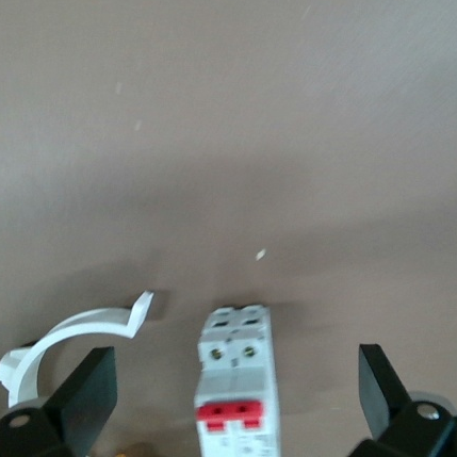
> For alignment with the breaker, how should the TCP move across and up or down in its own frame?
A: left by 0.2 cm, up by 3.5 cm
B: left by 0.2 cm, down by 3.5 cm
B: left by 0.2 cm, down by 3.5 cm
